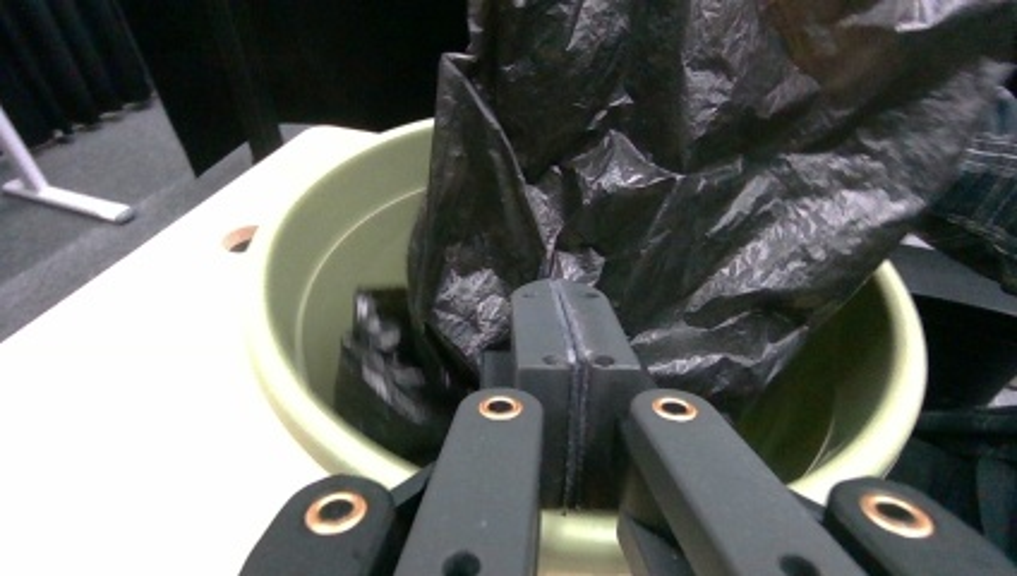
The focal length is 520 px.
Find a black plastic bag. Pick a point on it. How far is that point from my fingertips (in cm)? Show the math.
Where the fingertips would meet: pixel (552, 322), depth ≈ 11.4 cm
Black plastic bag: pixel (696, 150), depth ≈ 14.2 cm
Ahead = object depth - fingertip depth = 14.2 - 11.4 = 2.8 cm
Right of the fingertips ≈ 4.2 cm
Down from the fingertips ≈ -4.5 cm
Straight-line distance = √(ahead² + right² + down²) = √(2.8² + 4.2² + (-4.5)²) = 6.8 cm
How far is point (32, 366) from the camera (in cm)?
38.1
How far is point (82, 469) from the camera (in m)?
0.321
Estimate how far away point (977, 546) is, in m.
0.050
